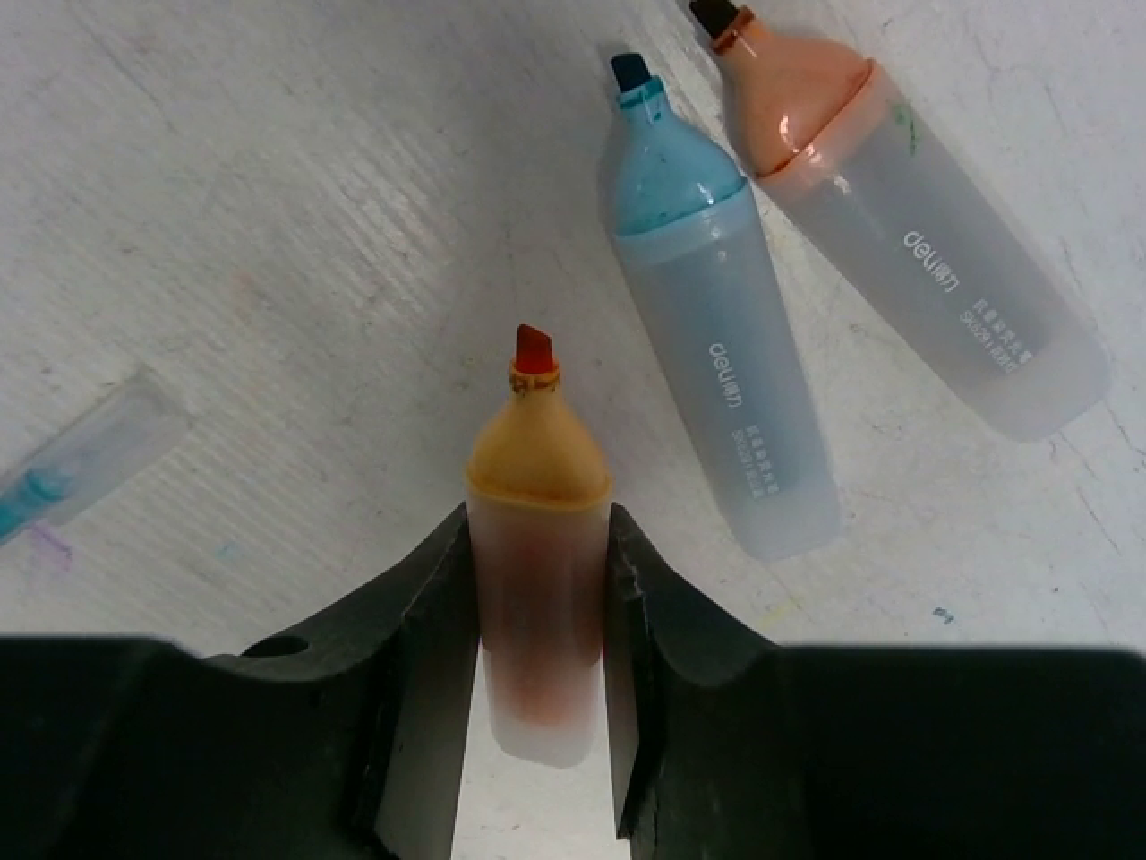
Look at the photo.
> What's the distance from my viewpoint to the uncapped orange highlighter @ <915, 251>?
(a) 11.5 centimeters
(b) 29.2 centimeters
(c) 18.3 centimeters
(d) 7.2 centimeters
a
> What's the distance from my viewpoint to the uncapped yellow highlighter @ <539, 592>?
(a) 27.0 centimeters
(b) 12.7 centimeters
b
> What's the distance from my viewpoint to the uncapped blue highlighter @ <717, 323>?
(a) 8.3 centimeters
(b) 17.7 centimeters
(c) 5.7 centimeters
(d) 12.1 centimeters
d
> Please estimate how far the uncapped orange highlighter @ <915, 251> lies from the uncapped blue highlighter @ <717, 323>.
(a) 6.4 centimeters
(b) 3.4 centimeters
b
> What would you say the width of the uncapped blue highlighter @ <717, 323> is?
2.4 centimeters
